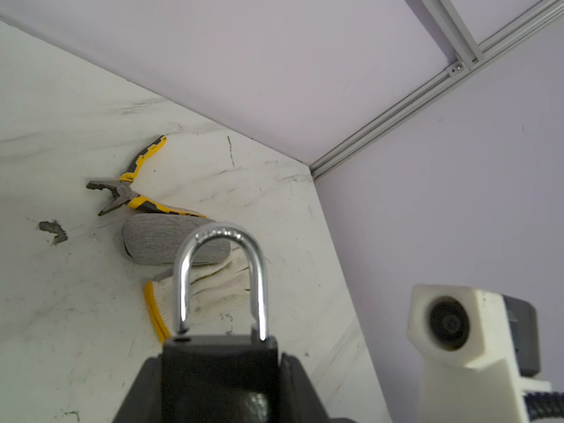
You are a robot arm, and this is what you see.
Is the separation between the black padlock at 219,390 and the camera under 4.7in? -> yes
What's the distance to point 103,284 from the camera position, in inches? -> 13.9in
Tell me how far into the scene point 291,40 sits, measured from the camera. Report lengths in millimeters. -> 576mm
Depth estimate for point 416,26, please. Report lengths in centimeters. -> 62.8cm
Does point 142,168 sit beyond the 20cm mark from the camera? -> yes
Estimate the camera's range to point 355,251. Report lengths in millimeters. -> 832mm
